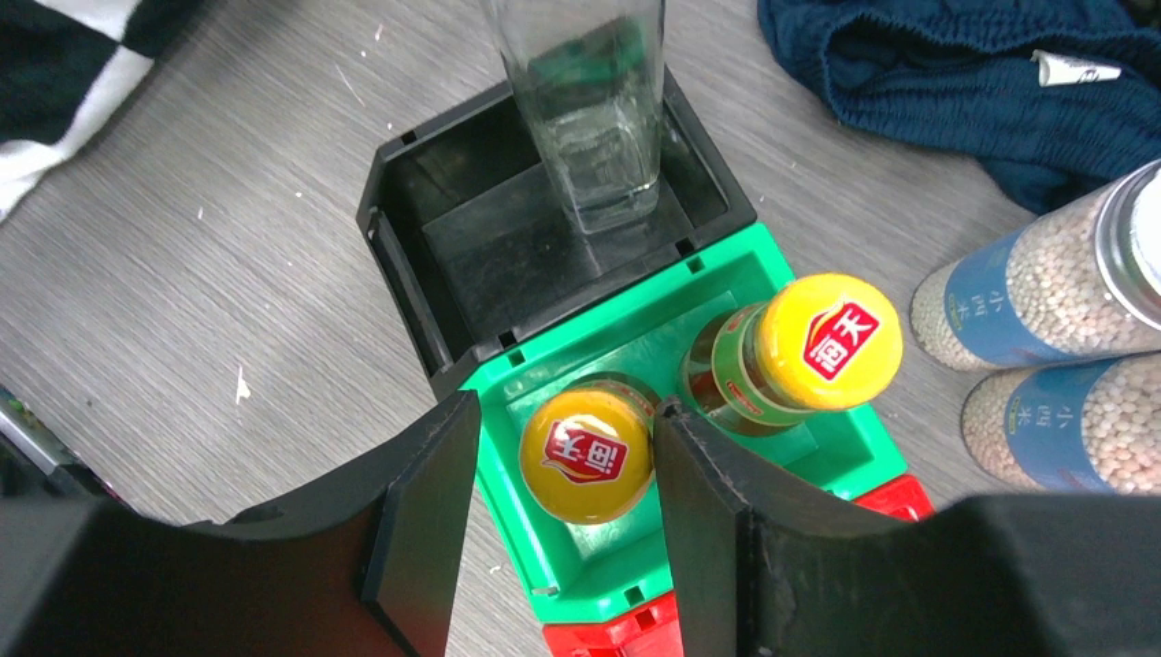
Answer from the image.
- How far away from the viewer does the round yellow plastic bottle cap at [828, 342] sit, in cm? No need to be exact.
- Maybe 14 cm.
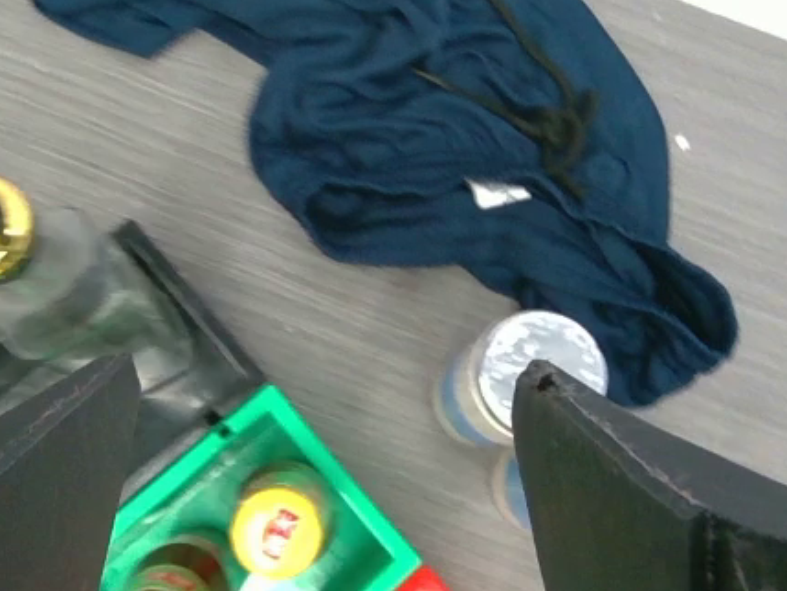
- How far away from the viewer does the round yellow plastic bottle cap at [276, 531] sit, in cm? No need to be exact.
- Maybe 30 cm.
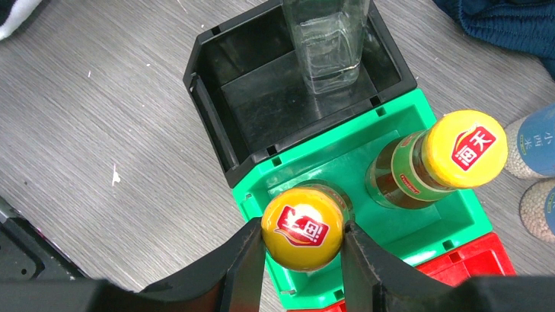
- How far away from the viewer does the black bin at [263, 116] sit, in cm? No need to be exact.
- Maybe 34 cm.
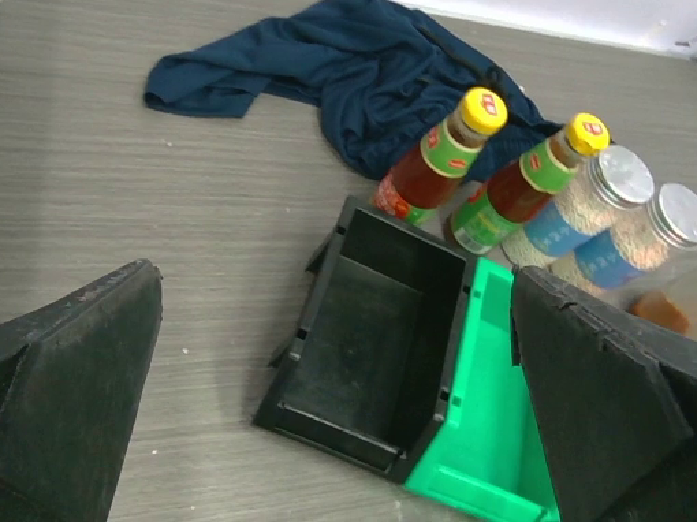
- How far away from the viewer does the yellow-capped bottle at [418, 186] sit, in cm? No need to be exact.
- Maybe 47 cm.
